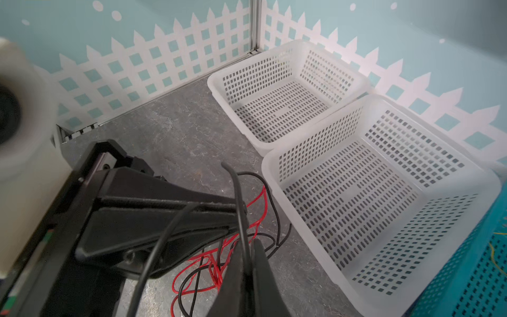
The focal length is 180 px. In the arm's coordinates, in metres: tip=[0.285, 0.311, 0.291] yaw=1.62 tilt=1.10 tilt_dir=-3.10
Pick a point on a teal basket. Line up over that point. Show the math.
Teal basket: at (460, 291)
Going straight down, the gripper lands at: (247, 282)
Error right in the image ≈ 0.273 m
Error up in the image ≈ -0.010 m
Image right, in the arm's axes = (cos(yaw), sin(yaw)) = (cos(1.62), sin(1.62)) = (-0.049, 0.999)
Image up, in the arm's axes = (-sin(yaw), cos(yaw)) = (-0.999, -0.049)
Move = error right * image right + error up * image up = 0.273 * (-0.049, 0.999) + (-0.010) * (-0.999, -0.049) = (-0.003, 0.273) m
New position = tip + move = (0.285, 0.311) + (-0.003, 0.273) = (0.282, 0.584) m
Distance to move = sqrt((-0.003)^2 + 0.273^2) = 0.273 m
Lined up already (within 0.02 m)? 0.273 >= 0.02, so no
